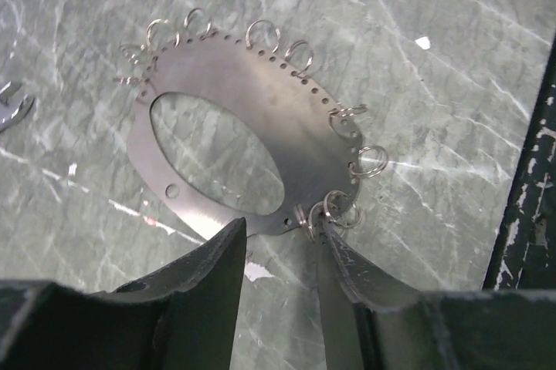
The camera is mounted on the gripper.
<question>How far is the small wrench beyond where the jaws currently end, along the gripper axis (centimetres)?</question>
<answer>10.4 centimeters</answer>
<question>Need the left-right offset of the small wrench wrt the fingertips. Answer in centimetres.</question>
<answer>19.9 centimeters to the left</answer>
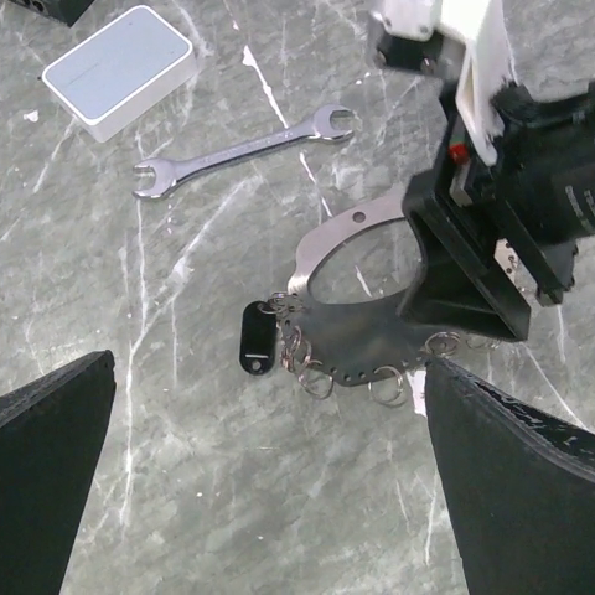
<question>How far is the silver wrench at pixel x=315, y=129 beyond where the jaws currently end, along the gripper axis (centimetres)?</question>
<answer>27.6 centimeters</answer>
<question>Need the left-right offset of the silver wrench at pixel x=315, y=129 wrt the fingertips. Answer in centimetres.</question>
<answer>2.3 centimeters to the right</answer>
